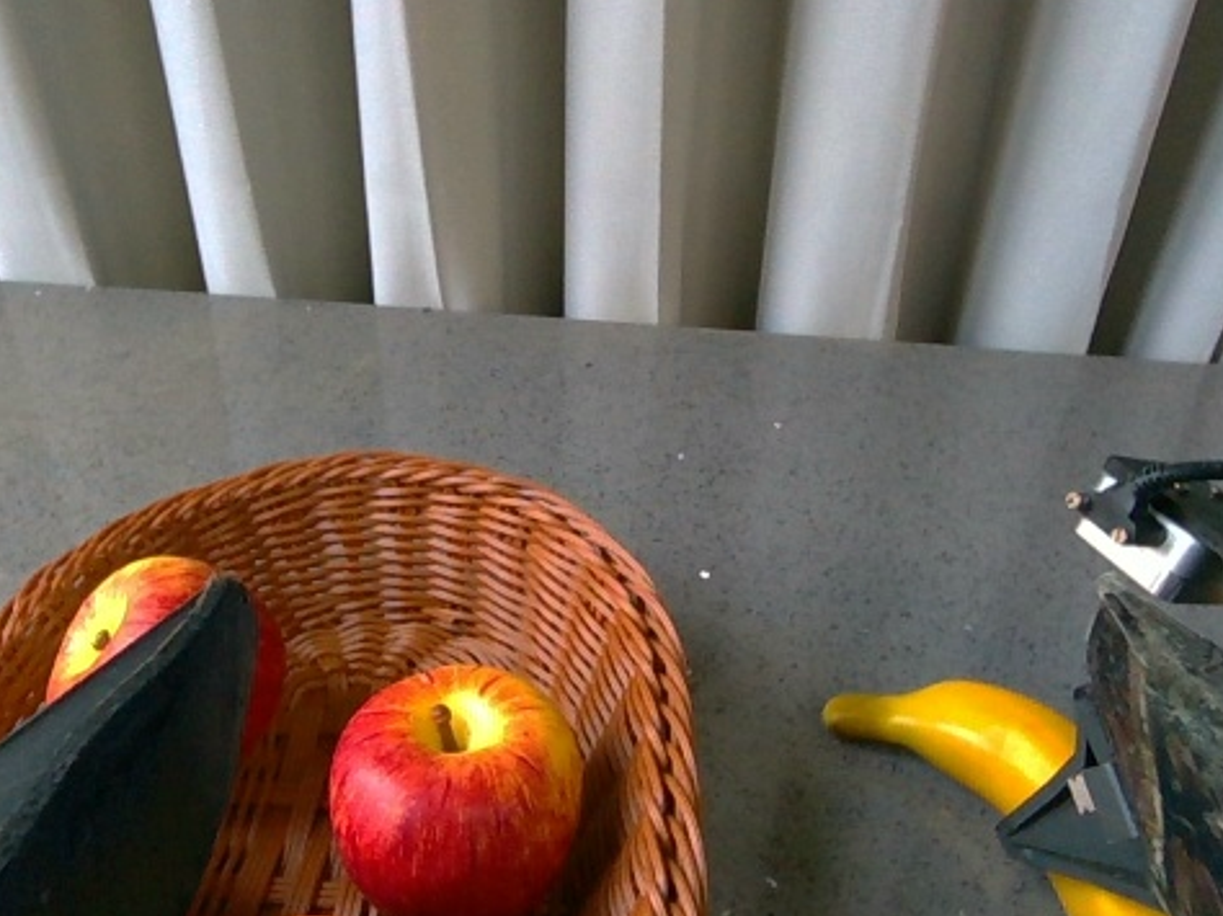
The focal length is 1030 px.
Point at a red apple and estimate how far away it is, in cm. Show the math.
Location: (457, 759)
Opposite edges: (331, 798), (579, 798)
Apparent size = 579 - 331 = 248 px
Real size ~ 6.9 cm
Distance from the camera = focal length * real size / apparent size = 1030 * 6.9 / 248 = 28.7 cm
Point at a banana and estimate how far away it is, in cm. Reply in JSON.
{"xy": [992, 739], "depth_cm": 36.4}
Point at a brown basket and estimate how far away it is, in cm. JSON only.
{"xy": [396, 563], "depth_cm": 43.0}
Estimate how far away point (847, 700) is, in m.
0.41
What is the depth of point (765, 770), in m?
0.39
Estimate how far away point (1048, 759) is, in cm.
34.7
